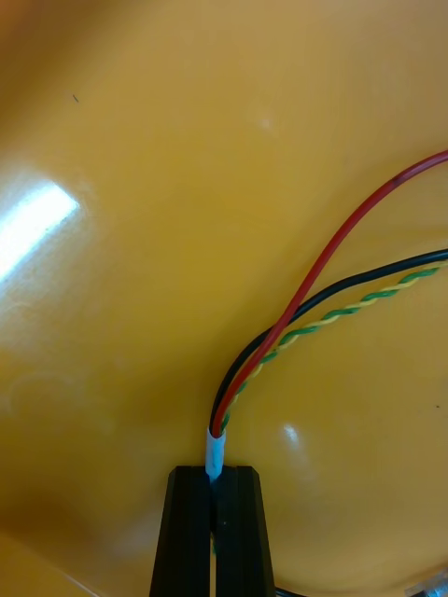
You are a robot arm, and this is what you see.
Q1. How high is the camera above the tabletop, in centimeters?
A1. It's 7.4 cm up.

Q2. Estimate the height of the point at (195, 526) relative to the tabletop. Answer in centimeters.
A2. It's 1.7 cm up.

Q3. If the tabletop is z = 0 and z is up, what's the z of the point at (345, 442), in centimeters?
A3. It's 0.0 cm up.

